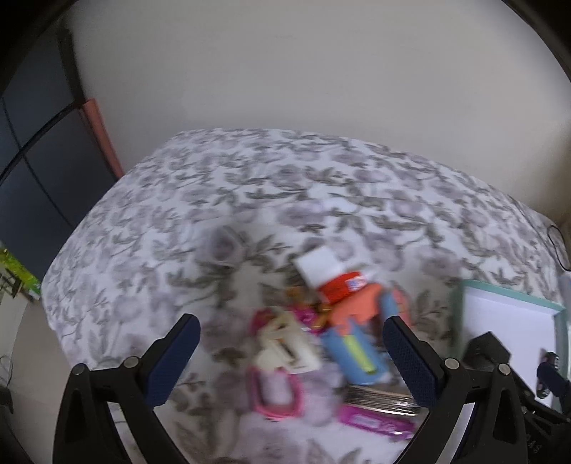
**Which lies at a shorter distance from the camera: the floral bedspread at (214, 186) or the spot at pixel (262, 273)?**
The spot at pixel (262, 273).

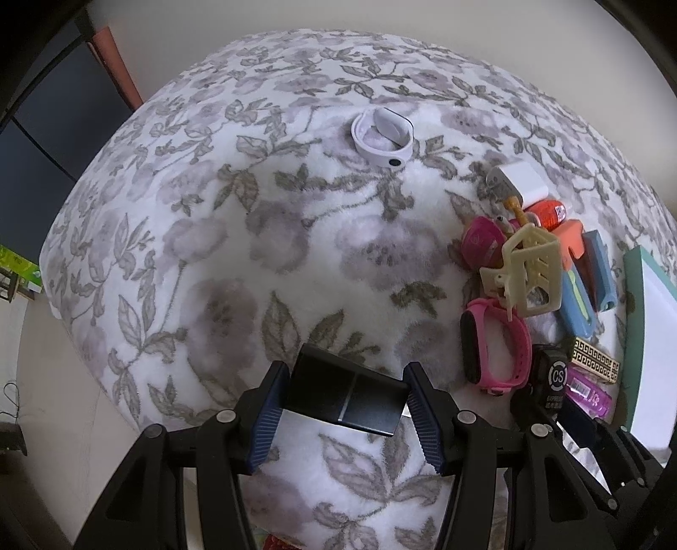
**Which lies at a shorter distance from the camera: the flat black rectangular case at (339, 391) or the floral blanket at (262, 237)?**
The flat black rectangular case.

